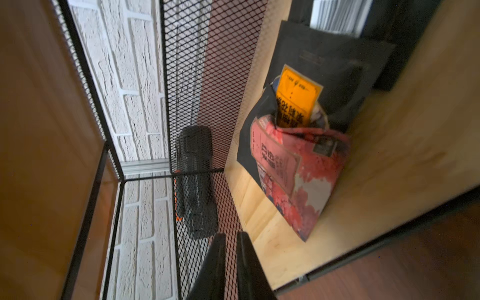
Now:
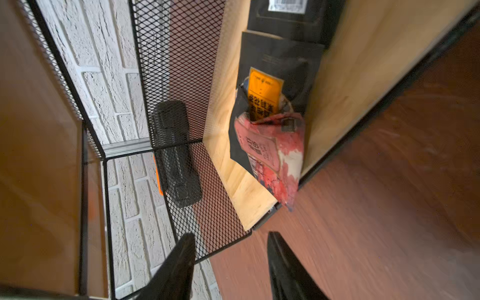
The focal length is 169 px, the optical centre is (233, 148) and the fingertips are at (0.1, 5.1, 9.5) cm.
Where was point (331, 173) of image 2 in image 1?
[402, 258]
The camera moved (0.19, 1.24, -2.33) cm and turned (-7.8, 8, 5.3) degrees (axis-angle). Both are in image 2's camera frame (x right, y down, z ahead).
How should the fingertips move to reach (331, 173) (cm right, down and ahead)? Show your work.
Same point in image 1: (402, 258)
Lens distortion: small, but non-square pixels can throw off triangulation
Depth by eye ~ 11.6 cm
Right of the camera = (x - centre x) * depth / focal length = (331 - 233) * 11.6 / 169 = 6.7 cm
Down from the camera = (y - centre y) * depth / focal length = (173 - 148) * 11.6 / 169 = 1.7 cm
From the fingertips = (right, down, depth) - fingertips = (6.7, 1.7, 11.6) - (0.1, 5.1, 9.5) = (6.6, -3.4, 2.1) cm
If I closed now, would that point be between the fingertips? no
